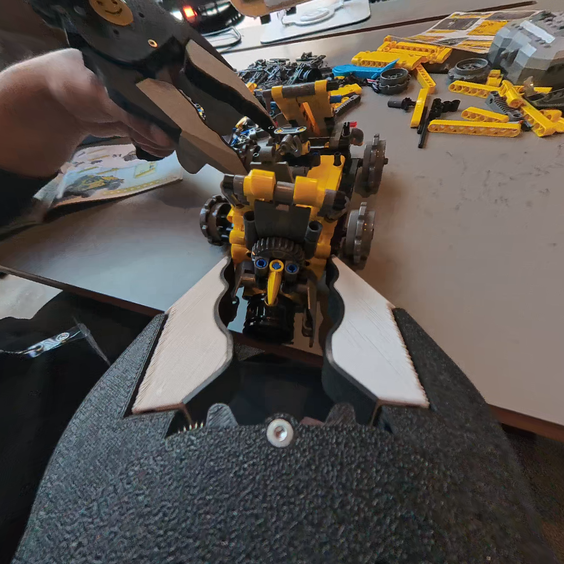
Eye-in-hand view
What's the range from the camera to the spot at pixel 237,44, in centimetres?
53.9
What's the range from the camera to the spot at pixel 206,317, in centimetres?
8.9
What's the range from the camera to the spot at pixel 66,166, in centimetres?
35.3
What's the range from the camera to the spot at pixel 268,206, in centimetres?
10.4
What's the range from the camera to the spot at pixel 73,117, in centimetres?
22.1
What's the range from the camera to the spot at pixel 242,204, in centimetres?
11.4
